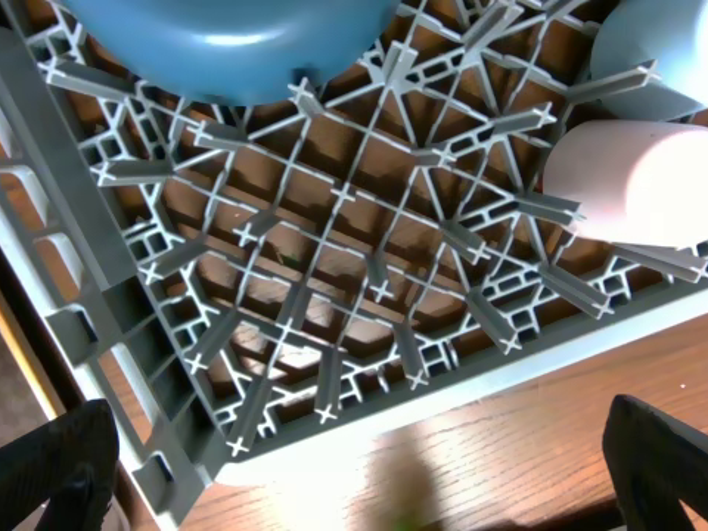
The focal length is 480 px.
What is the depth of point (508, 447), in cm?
37.1
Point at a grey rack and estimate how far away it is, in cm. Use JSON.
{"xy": [338, 339], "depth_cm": 34.1}
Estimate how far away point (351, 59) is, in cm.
26.2
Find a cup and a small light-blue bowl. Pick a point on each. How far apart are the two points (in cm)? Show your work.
Cup: pixel (648, 177), depth: about 22.2 cm
Small light-blue bowl: pixel (693, 53), depth: about 21.7 cm
Gap across the image: about 5.9 cm
Depth gap = 22.2 - 21.7 = 0.5 cm
Total distance = sqrt(gap across the image^2 + depth gap^2) = sqrt(5.9^2 + 0.5^2) = 5.9 cm
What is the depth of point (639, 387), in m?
0.36
